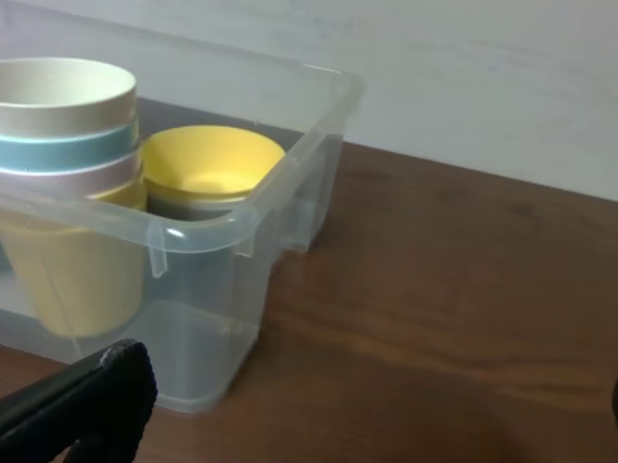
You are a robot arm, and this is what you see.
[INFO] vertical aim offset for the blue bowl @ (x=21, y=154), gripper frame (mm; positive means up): +5
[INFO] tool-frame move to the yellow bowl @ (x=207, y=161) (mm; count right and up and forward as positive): [-148, -64, +324]
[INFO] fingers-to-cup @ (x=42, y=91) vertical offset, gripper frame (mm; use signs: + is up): +23
